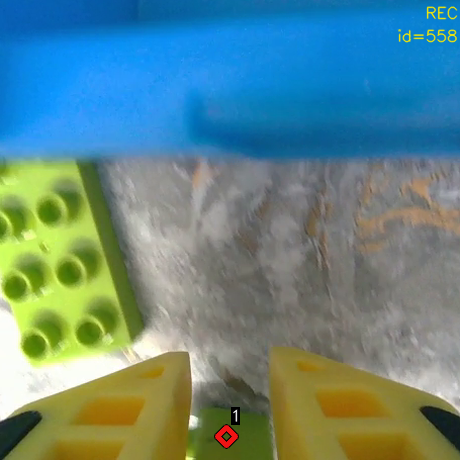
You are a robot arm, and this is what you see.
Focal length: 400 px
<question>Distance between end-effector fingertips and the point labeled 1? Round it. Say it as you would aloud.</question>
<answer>Two centimetres</answer>
